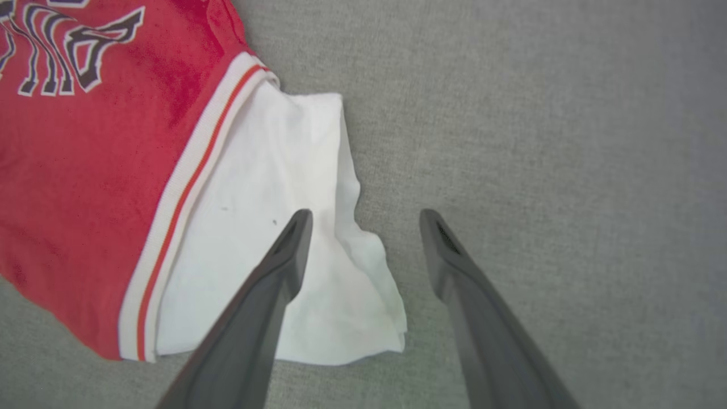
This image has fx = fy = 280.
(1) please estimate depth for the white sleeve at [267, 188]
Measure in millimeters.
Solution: 141 millimeters
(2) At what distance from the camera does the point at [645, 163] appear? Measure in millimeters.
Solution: 141 millimeters
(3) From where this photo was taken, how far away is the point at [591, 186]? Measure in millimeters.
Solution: 140 millimeters
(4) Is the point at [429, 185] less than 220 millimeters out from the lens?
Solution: Yes
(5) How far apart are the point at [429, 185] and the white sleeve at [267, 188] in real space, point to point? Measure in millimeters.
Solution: 83 millimeters
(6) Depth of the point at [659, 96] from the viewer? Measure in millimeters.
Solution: 149 millimeters
